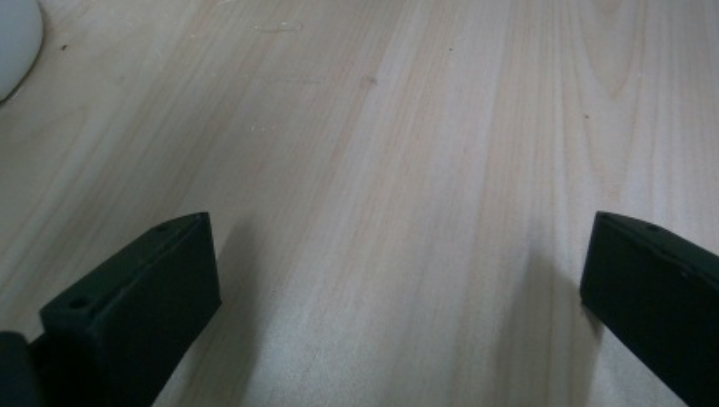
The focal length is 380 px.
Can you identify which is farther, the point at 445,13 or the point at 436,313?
the point at 445,13

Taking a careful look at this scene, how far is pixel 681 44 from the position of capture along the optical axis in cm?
13.8

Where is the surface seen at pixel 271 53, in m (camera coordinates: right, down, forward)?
(-0.032, -0.054, 0.135)

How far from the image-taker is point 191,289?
0.074 metres

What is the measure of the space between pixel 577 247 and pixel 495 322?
1.27 inches

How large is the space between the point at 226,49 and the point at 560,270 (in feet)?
0.428

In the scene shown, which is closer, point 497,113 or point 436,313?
point 436,313

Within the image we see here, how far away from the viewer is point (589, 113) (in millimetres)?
123

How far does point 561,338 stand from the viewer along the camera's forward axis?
0.092 metres

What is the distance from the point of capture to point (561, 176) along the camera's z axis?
0.112m

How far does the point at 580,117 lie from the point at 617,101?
0.016 meters

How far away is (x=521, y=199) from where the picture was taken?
4.29 inches

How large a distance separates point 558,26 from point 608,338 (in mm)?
113

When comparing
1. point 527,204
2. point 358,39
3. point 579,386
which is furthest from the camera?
point 358,39

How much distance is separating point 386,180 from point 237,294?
0.052 metres

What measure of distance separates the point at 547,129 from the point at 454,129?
3.0 centimetres

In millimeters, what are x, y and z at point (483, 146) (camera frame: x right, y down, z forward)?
(39, -18, 117)

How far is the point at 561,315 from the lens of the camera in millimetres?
94

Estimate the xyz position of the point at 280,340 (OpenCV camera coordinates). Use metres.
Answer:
(-0.019, 0.033, 0.091)

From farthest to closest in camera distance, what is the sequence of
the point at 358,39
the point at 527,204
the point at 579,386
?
the point at 358,39
the point at 527,204
the point at 579,386

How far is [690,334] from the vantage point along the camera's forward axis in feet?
0.200

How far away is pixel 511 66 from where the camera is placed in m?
0.132

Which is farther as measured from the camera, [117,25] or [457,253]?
[117,25]
